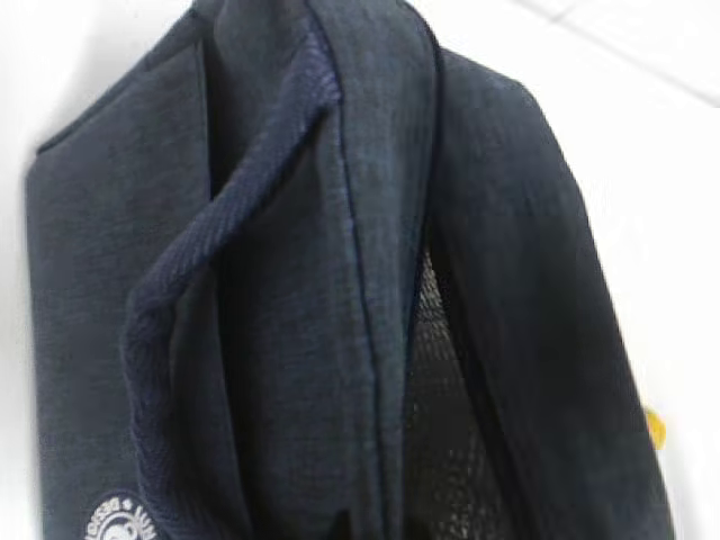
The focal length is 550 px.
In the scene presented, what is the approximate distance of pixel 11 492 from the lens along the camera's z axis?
0.25 metres

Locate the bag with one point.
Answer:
(282, 282)

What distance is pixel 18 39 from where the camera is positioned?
0.957ft

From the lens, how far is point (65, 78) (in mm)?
303

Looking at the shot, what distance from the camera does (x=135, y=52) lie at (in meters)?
0.33

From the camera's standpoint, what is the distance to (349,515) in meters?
0.13

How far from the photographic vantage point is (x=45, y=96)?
295 millimetres

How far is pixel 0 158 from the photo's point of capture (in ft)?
0.90

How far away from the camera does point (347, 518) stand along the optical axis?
0.13m
